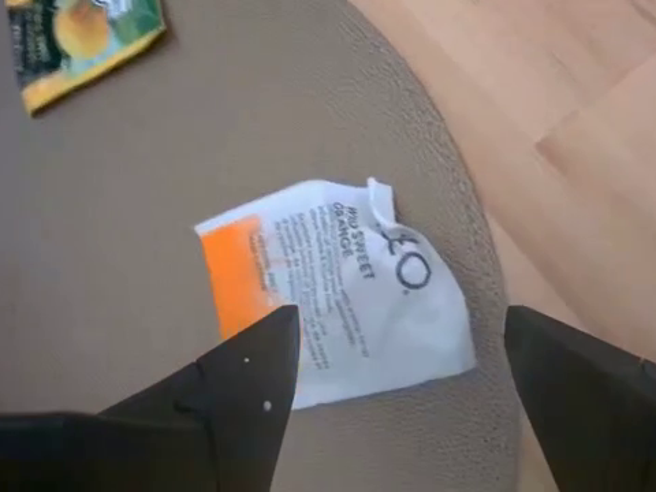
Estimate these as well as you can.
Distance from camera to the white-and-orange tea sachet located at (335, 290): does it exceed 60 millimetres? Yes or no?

Yes

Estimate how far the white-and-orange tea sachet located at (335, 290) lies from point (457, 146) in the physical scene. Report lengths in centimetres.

Around 5.6 centimetres, point to point.

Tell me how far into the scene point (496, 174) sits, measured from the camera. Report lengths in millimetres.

Its depth is about 126 millimetres.

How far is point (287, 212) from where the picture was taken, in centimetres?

Around 14.0 centimetres.

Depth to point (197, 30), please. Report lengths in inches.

6.8 inches.

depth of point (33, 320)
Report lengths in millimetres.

185 millimetres.

